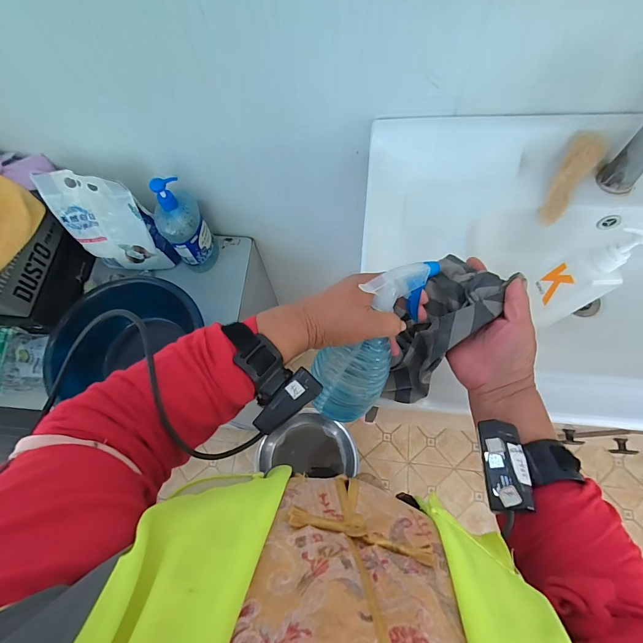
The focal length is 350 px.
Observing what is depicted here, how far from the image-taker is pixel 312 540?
0.641 ft

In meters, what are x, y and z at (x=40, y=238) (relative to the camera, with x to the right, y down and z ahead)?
(-0.645, -0.191, 0.810)

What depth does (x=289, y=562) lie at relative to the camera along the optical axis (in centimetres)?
18.4

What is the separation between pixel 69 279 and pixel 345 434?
2.978 feet

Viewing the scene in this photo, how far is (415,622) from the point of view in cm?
16.2

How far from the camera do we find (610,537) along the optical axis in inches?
10.62

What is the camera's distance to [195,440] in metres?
0.316

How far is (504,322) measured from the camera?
0.358m

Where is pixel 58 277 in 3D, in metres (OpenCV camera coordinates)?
(-0.648, -0.110, 0.869)

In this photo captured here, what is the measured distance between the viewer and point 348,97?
576 mm

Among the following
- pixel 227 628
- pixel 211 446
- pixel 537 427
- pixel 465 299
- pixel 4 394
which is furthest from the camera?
pixel 211 446

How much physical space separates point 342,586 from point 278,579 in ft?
0.110

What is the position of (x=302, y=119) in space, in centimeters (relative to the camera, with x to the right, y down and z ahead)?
(-3.4, -36.3, 63.3)

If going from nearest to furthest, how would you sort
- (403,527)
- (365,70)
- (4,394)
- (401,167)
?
(403,527) → (365,70) → (401,167) → (4,394)

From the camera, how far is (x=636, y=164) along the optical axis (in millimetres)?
527

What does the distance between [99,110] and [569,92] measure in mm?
854

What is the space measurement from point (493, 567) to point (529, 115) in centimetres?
64.0

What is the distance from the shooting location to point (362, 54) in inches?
20.26

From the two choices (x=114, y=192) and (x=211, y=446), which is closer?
(x=114, y=192)

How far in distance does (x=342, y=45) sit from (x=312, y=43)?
0.042 metres

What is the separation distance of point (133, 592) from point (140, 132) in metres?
0.845

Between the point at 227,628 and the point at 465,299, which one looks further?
the point at 465,299

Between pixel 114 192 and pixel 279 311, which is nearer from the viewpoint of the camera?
pixel 279 311
